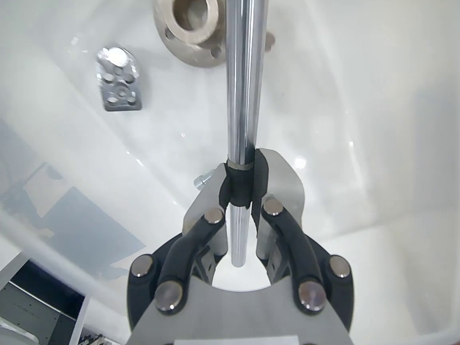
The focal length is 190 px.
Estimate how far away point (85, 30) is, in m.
0.125
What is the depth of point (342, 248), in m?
0.217
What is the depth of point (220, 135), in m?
0.158
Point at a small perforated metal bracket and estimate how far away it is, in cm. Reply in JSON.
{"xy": [119, 80], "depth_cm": 13.3}
